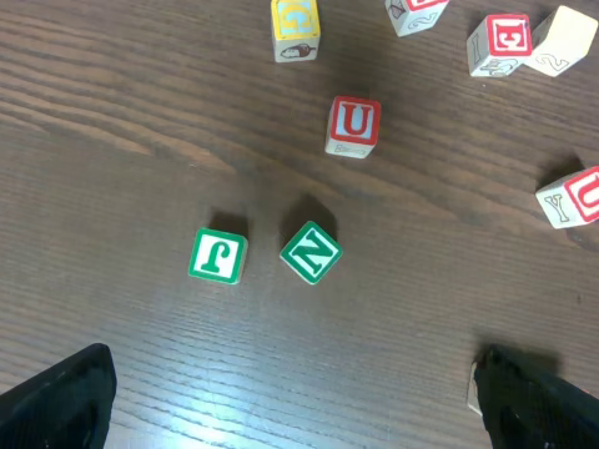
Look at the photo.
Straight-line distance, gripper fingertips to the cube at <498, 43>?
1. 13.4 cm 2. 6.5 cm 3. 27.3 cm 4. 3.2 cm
3.
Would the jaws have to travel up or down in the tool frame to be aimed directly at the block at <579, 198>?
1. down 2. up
1.
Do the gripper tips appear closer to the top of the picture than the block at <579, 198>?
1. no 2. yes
1.
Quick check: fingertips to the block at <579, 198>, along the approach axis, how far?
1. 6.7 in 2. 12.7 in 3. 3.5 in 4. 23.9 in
1.
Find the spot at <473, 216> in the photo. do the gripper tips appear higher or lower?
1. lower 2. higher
1.
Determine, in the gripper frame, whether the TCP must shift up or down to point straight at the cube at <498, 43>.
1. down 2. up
2.
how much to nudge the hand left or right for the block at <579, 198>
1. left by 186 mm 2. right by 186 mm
2.
